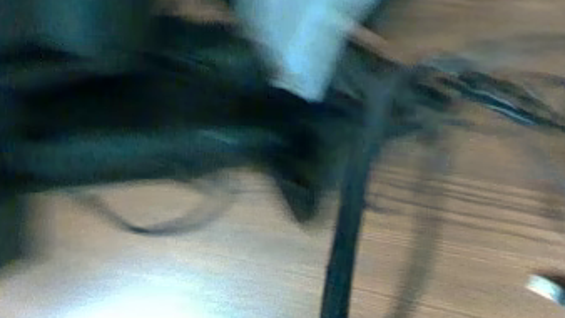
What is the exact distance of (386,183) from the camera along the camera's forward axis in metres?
0.446

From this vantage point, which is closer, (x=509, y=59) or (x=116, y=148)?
(x=116, y=148)

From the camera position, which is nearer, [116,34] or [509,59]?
[116,34]

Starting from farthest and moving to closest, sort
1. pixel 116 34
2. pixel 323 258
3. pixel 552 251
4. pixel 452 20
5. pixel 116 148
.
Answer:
pixel 323 258 → pixel 452 20 → pixel 552 251 → pixel 116 148 → pixel 116 34

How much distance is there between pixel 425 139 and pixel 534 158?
84 millimetres

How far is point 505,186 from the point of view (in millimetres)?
400

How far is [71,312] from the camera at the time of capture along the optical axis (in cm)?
62.3

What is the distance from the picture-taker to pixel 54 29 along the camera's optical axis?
155 mm

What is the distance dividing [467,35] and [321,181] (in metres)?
0.249

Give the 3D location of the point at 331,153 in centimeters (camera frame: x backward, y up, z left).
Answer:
(-22.4, 0.2, -2.1)

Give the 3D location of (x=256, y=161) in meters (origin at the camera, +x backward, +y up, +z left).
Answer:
(-0.223, -0.001, 0.010)

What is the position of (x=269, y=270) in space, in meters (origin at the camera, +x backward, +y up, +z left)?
(-0.499, -0.101, 0.010)

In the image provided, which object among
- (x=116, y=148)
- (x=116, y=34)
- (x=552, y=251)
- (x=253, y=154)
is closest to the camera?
(x=116, y=34)

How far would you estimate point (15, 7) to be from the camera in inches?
5.77

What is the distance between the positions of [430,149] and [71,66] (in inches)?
12.68

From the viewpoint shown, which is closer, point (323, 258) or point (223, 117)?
point (223, 117)

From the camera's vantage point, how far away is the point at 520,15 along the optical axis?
39.6 centimetres

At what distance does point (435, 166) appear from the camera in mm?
426

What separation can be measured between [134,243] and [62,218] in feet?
0.355

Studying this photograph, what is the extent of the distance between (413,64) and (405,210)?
11.9cm

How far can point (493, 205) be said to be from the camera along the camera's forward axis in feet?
1.324

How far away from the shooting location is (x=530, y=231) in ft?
1.280

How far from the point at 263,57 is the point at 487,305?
0.960 feet
